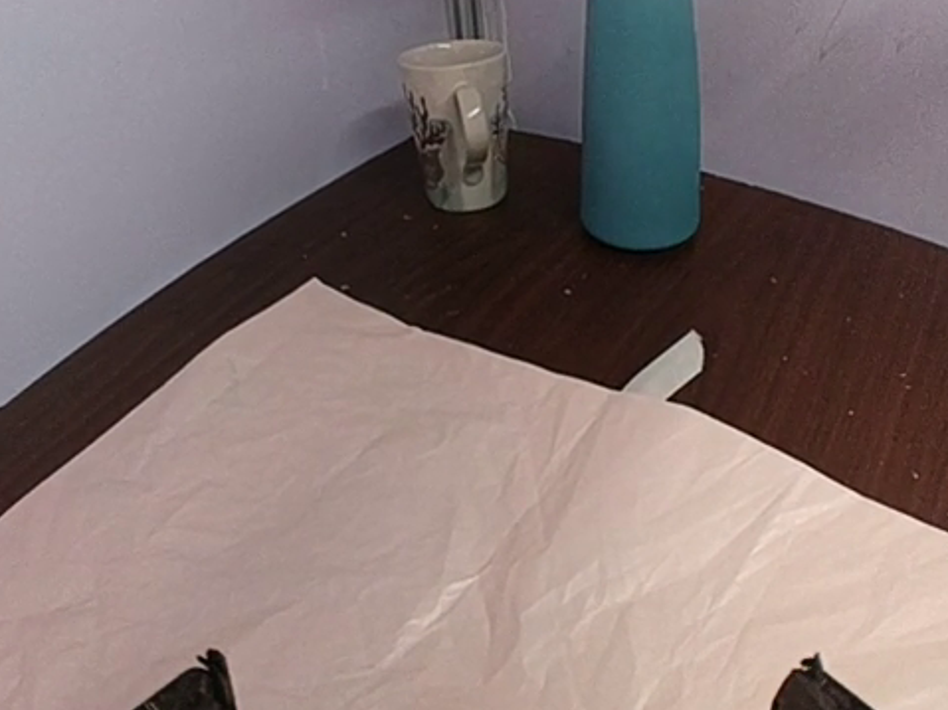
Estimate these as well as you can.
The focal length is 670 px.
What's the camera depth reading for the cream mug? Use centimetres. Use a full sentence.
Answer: The depth of the cream mug is 48.8 cm.
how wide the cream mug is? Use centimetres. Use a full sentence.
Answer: From the image, the width of the cream mug is estimated at 8.1 cm.
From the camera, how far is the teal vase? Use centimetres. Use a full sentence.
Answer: The range from the camera to the teal vase is 46.9 cm.
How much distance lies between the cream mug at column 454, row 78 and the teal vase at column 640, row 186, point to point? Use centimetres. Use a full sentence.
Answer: The 3D distance between the cream mug at column 454, row 78 and the teal vase at column 640, row 186 comes to 16.9 cm.
